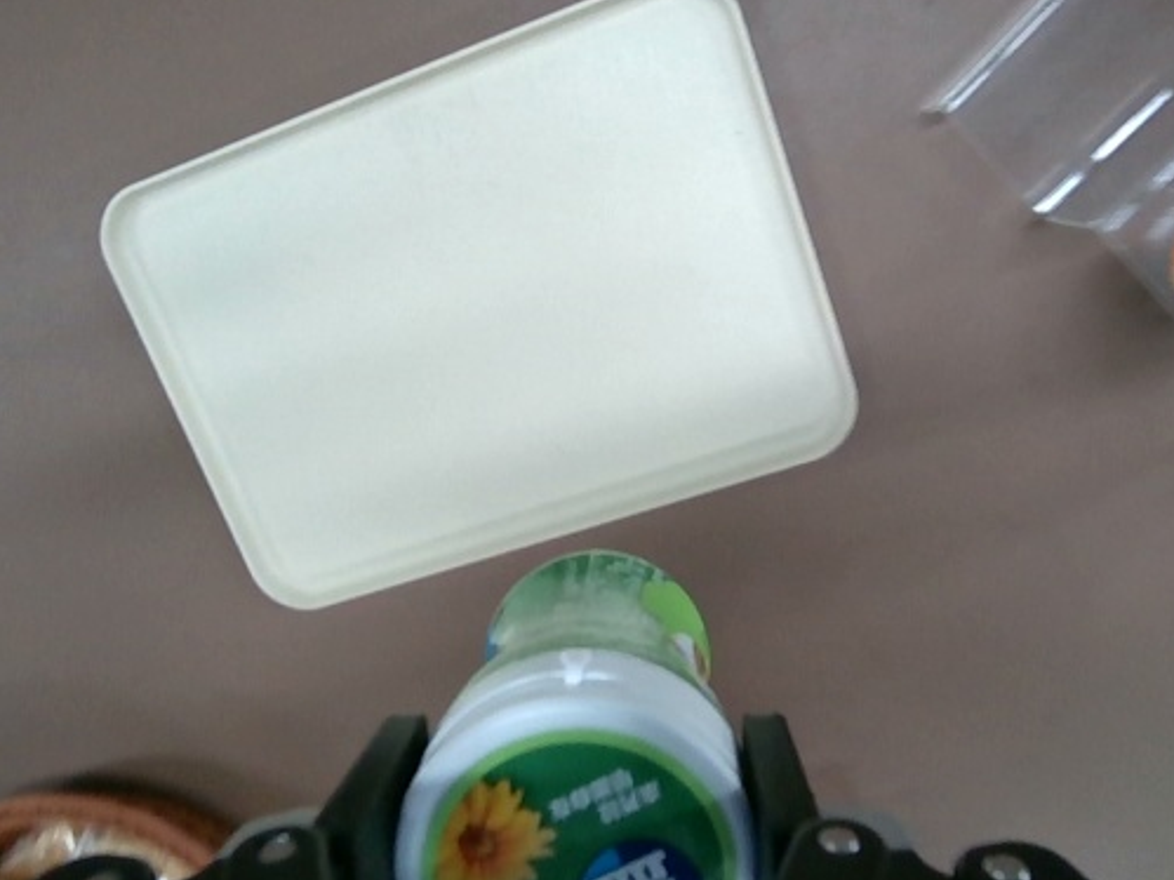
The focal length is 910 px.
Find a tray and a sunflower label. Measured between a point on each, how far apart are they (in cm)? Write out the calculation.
Tray: pixel (485, 285), depth ≈ 50.7 cm
Sunflower label: pixel (575, 850), depth ≈ 12.7 cm
Difference across the image ≈ 16.4 cm
Depth difference = 50.7 - 12.7 = 38.0 cm
Distance = sqrt(difference across the image^2 + depth difference^2) = sqrt(16.4^2 + 38.0^2) = 41.4 cm
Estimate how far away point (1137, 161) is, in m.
0.46
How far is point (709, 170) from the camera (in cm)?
48.1
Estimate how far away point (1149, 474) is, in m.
0.50
